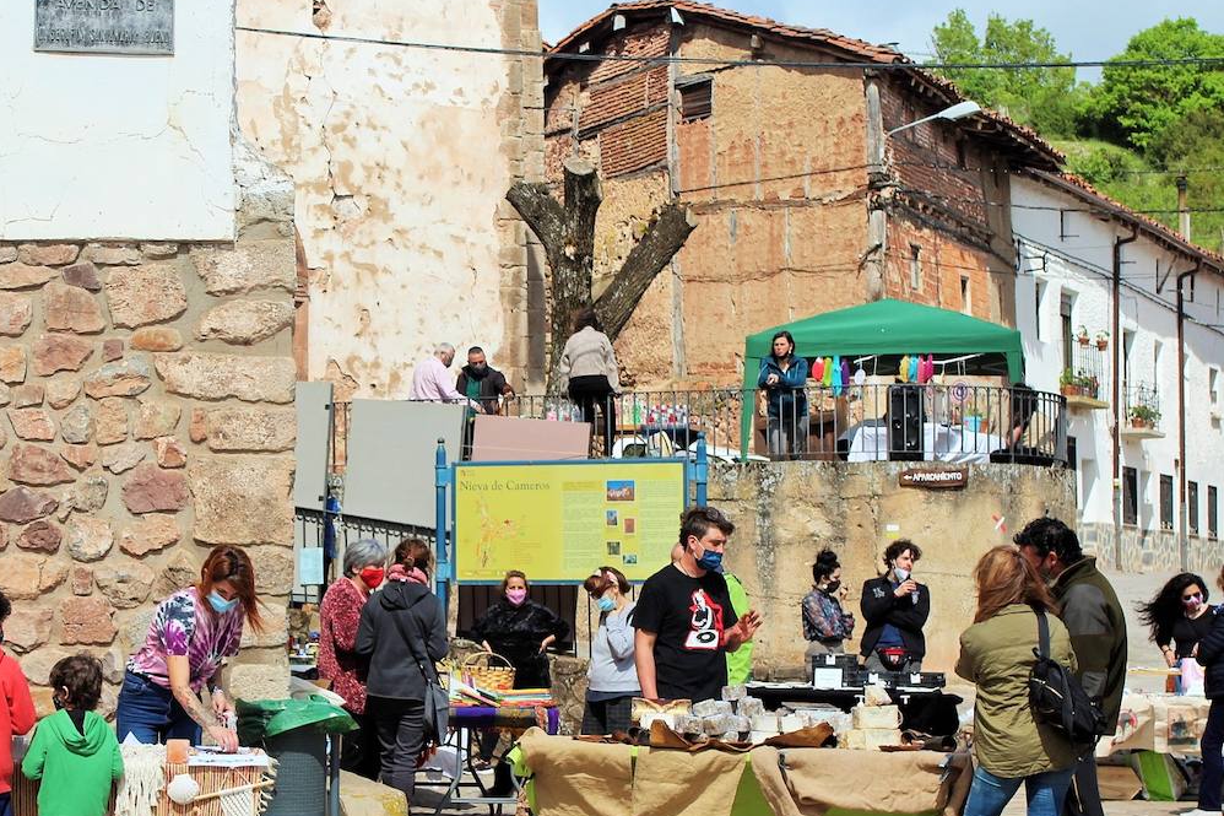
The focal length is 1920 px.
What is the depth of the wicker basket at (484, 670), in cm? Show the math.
Opposite edges: (456, 668), (514, 672)
Actual size ≈ 34.0 cm
Size in the image = sqrt((514 - 456)^2 + (672 - 668)^2) = 58 px
Depth = focal length * actual size / size in the image = 1920 * 34.0 / 58 = 1125.5 cm
